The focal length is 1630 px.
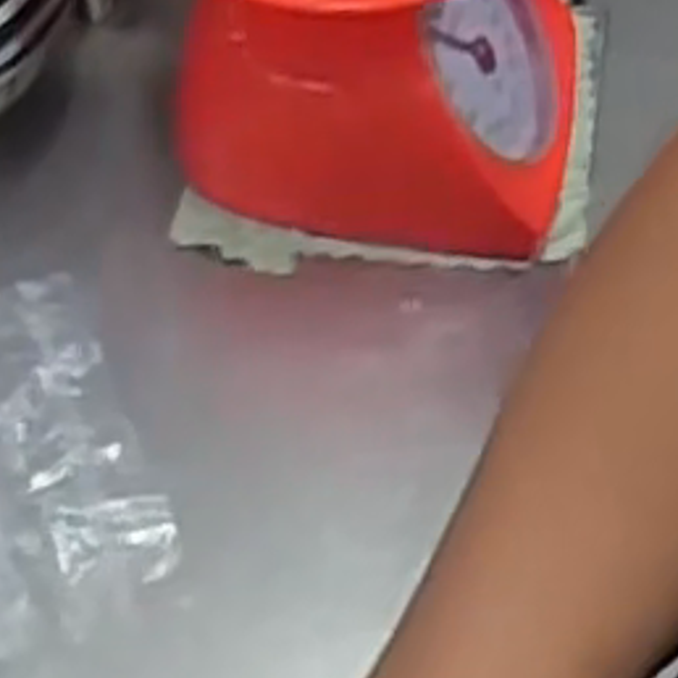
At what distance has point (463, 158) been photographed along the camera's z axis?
710 mm

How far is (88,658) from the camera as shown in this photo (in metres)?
0.628

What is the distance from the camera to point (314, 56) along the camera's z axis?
0.703 metres

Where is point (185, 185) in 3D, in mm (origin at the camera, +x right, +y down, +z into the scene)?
(-73, -73, 767)

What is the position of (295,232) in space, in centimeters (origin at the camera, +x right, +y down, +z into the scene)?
(-2.0, -4.8, 73.4)

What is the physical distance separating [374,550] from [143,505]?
0.094 m

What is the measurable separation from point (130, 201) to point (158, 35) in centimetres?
9.6

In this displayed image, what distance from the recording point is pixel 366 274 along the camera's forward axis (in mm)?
727

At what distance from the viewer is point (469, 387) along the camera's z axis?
0.691 meters

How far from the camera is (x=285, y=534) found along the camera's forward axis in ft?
2.144

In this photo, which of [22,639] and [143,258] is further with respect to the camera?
[143,258]

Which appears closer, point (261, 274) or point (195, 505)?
point (195, 505)

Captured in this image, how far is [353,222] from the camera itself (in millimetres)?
725

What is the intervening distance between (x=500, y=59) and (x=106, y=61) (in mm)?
216

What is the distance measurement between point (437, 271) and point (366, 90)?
3.42 inches

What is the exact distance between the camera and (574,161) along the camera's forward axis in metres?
0.772

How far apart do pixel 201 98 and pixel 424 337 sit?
6.25 inches

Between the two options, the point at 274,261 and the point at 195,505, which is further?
the point at 274,261

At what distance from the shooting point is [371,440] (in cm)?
67.9

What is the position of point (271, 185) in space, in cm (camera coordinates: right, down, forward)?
(-3.0, -6.9, 72.4)

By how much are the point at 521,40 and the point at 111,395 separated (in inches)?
9.79
